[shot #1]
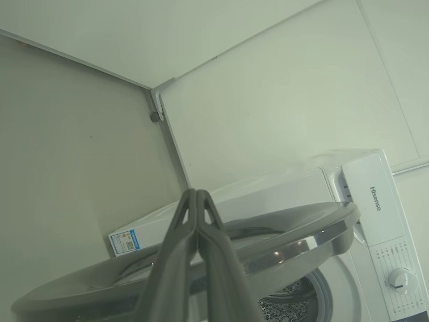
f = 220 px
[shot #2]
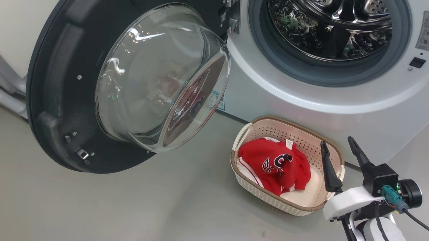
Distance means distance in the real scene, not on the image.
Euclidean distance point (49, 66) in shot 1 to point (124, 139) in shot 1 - 39.5 cm.
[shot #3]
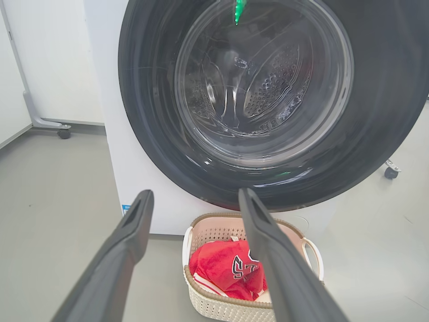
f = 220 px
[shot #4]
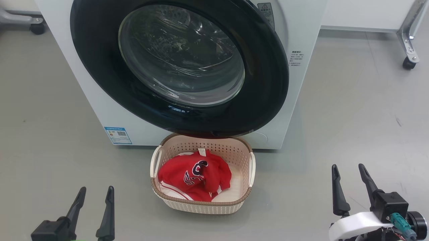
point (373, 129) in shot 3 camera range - 34.3 cm.
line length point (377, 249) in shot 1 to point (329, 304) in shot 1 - 16.6 cm.
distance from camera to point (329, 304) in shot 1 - 50.3 cm.
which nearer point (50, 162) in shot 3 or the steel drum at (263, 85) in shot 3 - The steel drum at (263, 85) in shot 3.
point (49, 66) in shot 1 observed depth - 69.7 cm.
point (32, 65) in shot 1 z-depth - 63.6 cm.
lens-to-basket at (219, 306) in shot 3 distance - 37.2 cm.
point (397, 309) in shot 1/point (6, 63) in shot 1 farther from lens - Point (6, 63) in shot 1.
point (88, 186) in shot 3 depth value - 73.9 cm.
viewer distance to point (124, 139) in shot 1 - 95.2 cm.
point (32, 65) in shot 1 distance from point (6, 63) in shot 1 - 8.7 cm.
